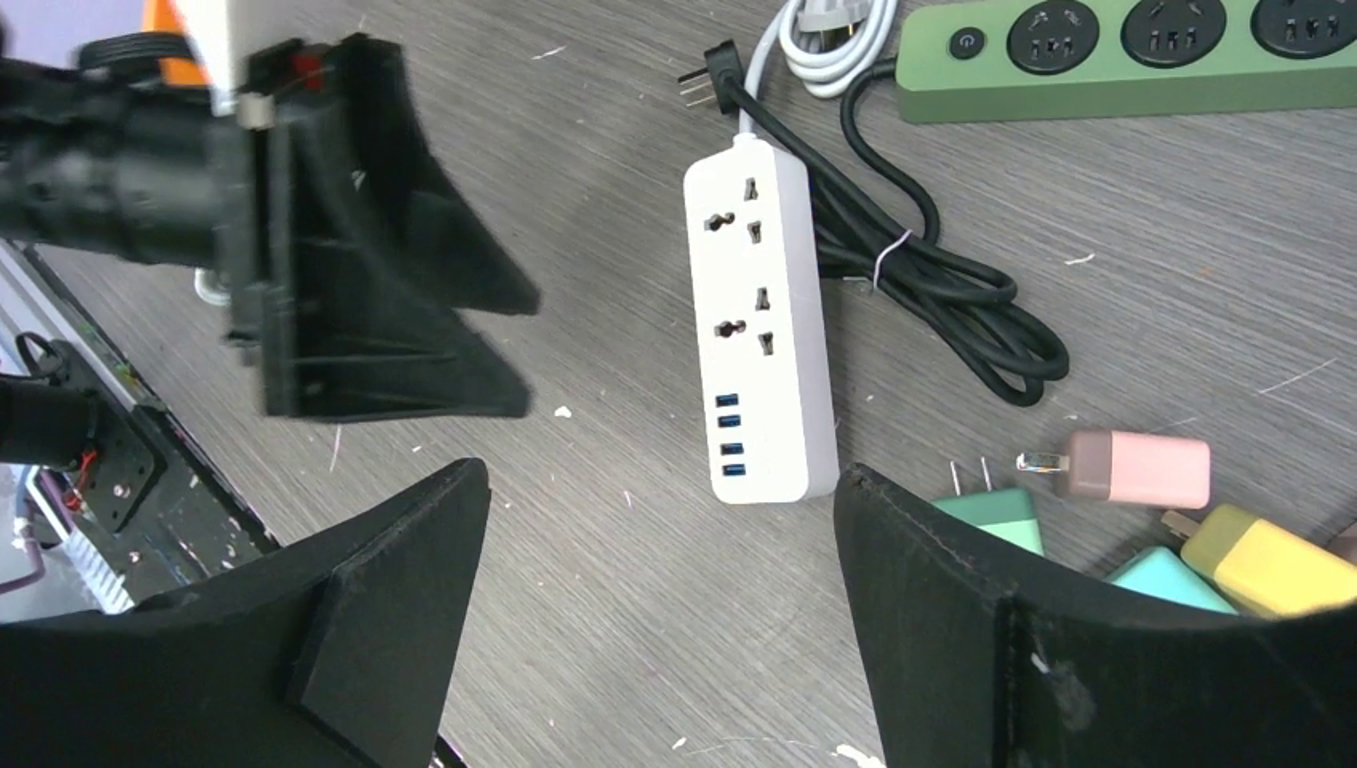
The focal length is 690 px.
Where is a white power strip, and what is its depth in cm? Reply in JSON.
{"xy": [746, 188], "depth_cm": 30.4}
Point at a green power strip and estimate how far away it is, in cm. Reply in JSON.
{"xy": [1005, 60], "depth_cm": 31.3}
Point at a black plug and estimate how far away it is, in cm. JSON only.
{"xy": [722, 71], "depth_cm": 35.8}
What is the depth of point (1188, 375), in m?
0.289
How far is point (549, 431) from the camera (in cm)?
40.0
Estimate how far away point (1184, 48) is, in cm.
28.6
